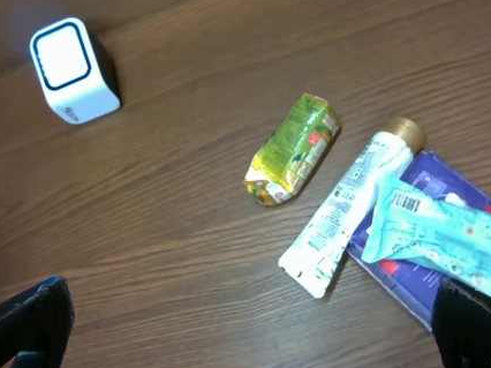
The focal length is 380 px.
Looking down the gripper's axis, the fingertips are behind the blue pouch at x=450, y=241 by 19 cm.
To bring the tool in line with the blue pouch at x=450, y=241, nudge it right.
